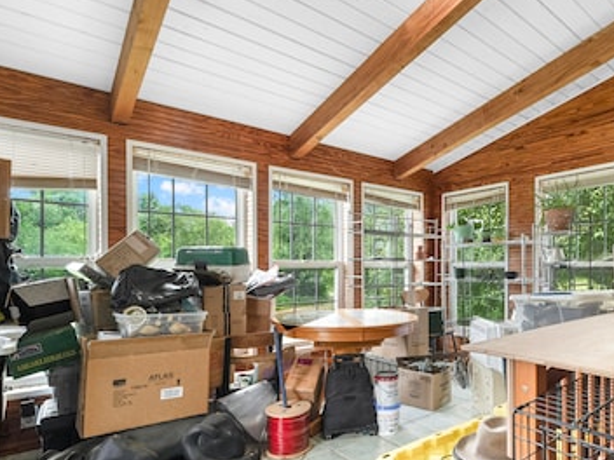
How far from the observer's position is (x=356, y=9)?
8.73 feet

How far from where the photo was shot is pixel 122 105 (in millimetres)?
3204

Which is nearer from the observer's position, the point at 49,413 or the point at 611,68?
the point at 49,413

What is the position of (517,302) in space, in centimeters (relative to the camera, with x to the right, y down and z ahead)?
(156, 53, 262)

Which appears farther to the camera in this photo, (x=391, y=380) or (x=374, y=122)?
(x=374, y=122)

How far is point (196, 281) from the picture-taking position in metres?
2.56

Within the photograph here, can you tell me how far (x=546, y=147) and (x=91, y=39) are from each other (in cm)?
387

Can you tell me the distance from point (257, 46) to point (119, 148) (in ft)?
4.25

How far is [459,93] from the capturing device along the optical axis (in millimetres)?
3559

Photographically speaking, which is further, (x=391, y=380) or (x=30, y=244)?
(x=30, y=244)

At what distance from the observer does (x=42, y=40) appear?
2.90 m

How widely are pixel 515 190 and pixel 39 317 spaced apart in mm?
4149

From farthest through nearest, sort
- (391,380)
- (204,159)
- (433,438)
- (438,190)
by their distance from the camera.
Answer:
(438,190) → (204,159) → (391,380) → (433,438)

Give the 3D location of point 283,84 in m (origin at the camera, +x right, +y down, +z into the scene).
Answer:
(-0.11, -1.12, 3.37)

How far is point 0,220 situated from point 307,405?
1.90 meters

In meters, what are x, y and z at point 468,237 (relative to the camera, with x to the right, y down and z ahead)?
(1.83, 0.09, 4.15)

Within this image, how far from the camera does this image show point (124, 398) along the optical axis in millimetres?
2230

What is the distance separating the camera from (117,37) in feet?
9.43

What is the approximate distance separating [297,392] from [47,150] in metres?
2.35

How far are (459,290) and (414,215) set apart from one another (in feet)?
3.72

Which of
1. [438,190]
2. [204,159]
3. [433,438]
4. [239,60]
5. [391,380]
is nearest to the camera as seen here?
[433,438]

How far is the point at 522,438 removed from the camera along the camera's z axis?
0.85 metres

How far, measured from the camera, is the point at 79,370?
2443 millimetres
